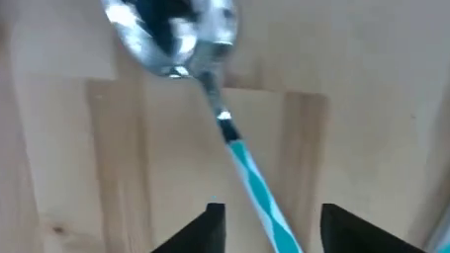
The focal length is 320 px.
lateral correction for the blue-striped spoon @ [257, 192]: 7 mm to the left.
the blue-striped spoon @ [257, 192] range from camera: 137 mm.
